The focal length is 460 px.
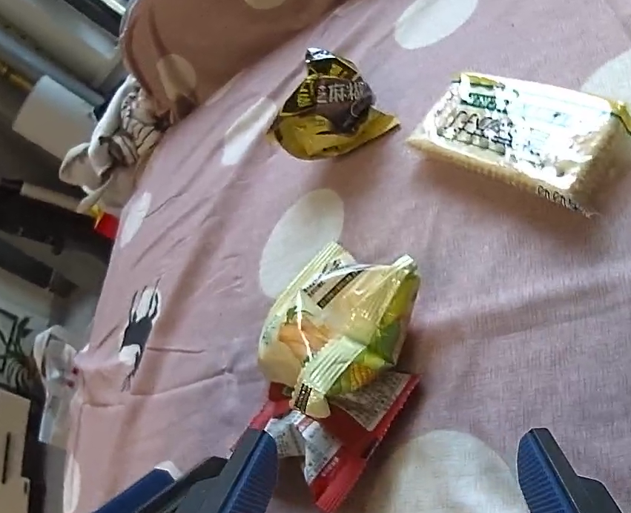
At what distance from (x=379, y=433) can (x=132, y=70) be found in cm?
65.3

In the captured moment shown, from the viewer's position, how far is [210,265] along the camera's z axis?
0.34 meters

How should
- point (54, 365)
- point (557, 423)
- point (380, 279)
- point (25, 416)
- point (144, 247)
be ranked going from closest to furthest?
point (557, 423) → point (380, 279) → point (144, 247) → point (54, 365) → point (25, 416)

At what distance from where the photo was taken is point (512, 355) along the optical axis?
150 mm

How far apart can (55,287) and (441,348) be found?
2.51 m

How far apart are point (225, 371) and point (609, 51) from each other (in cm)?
28.0

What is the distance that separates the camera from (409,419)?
0.17 m

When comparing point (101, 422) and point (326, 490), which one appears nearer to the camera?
point (326, 490)

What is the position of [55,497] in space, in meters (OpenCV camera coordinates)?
(-1.127, 0.917, 1.477)

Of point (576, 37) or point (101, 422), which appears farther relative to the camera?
point (101, 422)

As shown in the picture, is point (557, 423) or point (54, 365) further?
point (54, 365)

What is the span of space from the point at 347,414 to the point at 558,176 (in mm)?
122

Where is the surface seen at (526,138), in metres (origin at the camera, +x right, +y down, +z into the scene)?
(0.085, -0.052, 0.172)

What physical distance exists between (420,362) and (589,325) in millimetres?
69

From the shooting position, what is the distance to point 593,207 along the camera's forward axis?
0.496 ft

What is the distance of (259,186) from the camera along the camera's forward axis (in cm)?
34.2

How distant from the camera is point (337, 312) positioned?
0.589 feet

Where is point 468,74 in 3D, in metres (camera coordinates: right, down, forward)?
(0.075, -0.097, 0.215)

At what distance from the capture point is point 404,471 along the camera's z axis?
6.19 inches

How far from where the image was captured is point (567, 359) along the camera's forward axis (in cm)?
13.4

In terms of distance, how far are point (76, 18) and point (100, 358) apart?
1.18 m

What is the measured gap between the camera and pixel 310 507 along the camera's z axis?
0.587 ft

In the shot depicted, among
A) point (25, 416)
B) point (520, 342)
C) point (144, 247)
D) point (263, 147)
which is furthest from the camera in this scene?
point (25, 416)
